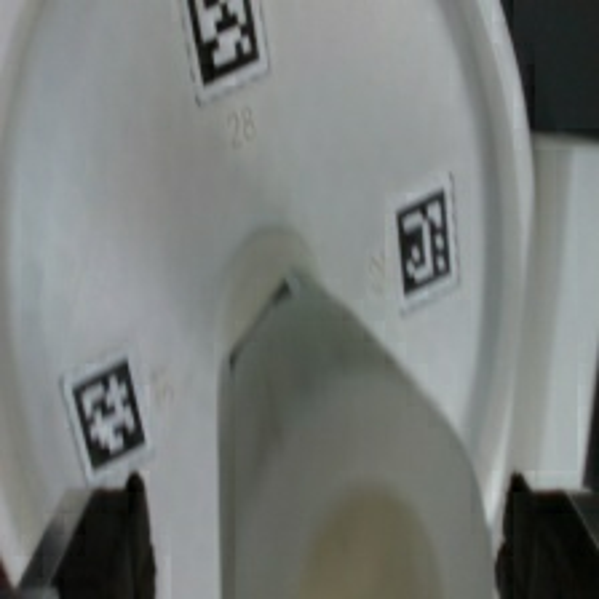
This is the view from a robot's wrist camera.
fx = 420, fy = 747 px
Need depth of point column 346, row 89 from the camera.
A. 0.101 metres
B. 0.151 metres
B.

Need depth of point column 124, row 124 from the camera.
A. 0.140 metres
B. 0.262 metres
A.

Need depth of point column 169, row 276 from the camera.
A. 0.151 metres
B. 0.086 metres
A.

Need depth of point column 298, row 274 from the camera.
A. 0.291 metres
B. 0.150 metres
B.

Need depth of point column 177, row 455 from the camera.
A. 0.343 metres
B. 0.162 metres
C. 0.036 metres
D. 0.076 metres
B.

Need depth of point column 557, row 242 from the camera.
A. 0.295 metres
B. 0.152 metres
B.

